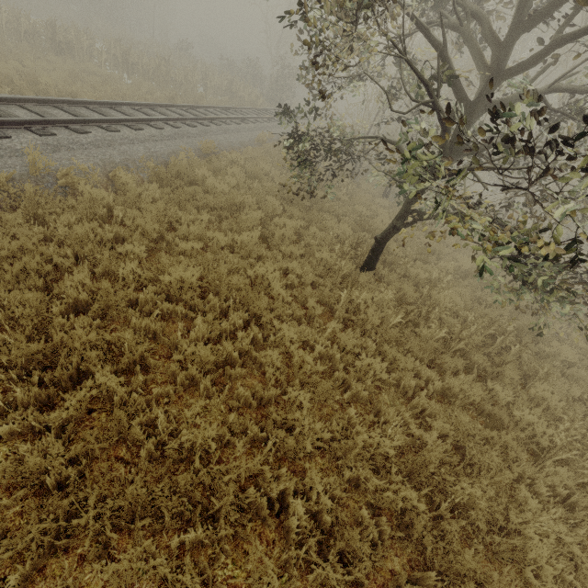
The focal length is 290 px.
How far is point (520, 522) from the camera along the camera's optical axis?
3865 mm

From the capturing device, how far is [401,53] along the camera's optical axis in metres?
4.36

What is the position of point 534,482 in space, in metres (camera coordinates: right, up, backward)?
(3.68, -2.89, -4.51)

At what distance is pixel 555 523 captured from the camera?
3951 mm

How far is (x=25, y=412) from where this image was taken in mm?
3094

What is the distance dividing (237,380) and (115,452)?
5.22 ft

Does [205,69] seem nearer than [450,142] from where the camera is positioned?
No

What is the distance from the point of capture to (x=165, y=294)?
5.21 metres

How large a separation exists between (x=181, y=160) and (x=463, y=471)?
34.2ft

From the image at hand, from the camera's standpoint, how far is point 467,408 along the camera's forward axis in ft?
18.2

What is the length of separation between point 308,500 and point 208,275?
3644 millimetres

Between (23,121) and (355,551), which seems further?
(23,121)

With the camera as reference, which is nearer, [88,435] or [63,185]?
[88,435]

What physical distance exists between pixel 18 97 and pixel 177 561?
11.5m

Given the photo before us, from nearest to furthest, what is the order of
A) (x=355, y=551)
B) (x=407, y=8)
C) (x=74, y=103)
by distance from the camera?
(x=355, y=551) < (x=407, y=8) < (x=74, y=103)

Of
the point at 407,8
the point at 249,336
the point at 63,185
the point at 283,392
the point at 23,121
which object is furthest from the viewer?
the point at 23,121

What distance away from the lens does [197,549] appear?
9.45ft

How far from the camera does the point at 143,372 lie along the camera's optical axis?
4.10m

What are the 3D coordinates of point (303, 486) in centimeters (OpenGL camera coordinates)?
(11, -229, -350)

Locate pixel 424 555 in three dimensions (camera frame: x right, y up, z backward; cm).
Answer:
(150, -300, -338)

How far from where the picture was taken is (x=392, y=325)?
246 inches

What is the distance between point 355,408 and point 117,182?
7.61 metres

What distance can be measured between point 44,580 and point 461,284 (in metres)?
10.2
